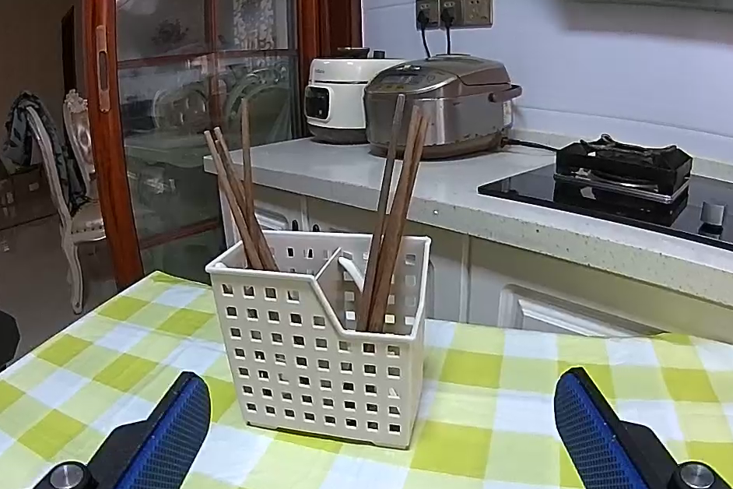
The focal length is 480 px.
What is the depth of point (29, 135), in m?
1.780
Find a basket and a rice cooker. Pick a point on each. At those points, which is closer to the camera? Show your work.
Basket: at (308, 374), depth ≈ 33.9 cm
Rice cooker: at (338, 82), depth ≈ 114.3 cm
Comparison: 33.9 < 114.3
Closer: basket
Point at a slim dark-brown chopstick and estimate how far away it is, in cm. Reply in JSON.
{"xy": [381, 209], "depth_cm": 35.2}
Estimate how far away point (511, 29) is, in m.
1.114
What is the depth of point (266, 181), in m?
0.985
